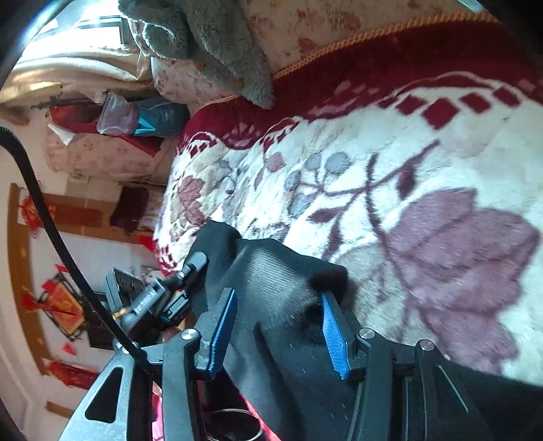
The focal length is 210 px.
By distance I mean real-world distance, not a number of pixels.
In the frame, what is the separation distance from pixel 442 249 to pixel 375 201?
0.182 ft

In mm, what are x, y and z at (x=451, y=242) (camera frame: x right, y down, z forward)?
(89, 1, 76)

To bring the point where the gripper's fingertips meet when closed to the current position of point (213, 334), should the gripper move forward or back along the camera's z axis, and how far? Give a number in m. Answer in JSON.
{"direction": "back", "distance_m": 0.048}

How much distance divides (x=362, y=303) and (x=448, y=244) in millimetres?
61

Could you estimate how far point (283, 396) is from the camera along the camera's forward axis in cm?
10.3

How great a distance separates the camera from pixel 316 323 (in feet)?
0.39

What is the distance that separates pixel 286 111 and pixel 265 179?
0.420ft

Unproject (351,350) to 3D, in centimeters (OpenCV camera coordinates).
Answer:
(3.1, 4.4, 7.1)

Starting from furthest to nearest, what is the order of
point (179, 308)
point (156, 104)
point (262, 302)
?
point (156, 104)
point (179, 308)
point (262, 302)

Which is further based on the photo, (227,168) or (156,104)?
(156,104)

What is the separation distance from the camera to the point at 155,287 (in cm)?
20.1

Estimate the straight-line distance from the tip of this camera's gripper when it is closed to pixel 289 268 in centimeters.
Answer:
2.1

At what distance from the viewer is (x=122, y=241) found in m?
1.53

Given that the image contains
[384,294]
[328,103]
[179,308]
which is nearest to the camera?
[384,294]

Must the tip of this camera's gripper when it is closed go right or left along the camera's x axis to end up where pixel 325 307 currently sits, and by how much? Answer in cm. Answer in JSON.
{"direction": "right", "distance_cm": 2.7}

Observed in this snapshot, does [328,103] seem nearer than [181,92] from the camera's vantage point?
Yes

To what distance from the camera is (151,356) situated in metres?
0.07

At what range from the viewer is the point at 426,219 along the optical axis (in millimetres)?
91

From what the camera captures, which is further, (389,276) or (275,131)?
(275,131)

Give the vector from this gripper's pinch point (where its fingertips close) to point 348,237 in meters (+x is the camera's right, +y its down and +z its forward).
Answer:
(0.051, -0.038, 0.006)

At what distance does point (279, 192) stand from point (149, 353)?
0.646 feet

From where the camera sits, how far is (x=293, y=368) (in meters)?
0.11

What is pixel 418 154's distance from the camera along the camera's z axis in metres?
0.10

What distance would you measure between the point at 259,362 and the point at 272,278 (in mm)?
59

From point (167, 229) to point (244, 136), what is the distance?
0.32m

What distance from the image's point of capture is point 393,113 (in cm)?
12.3

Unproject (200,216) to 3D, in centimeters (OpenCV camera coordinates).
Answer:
(-16.2, -5.4, 45.3)
